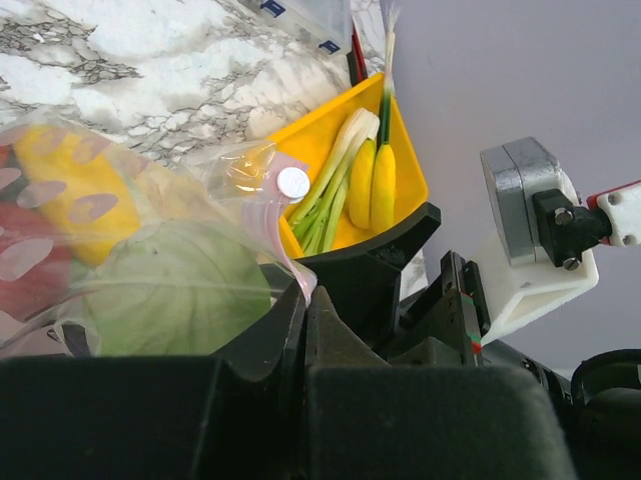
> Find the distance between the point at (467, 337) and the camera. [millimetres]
138 mm
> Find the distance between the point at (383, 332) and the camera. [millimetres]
208 mm
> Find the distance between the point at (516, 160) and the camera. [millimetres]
142 mm
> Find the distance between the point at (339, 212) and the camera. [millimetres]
602 mm
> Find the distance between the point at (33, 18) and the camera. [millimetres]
348 mm
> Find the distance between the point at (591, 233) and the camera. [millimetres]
130 mm
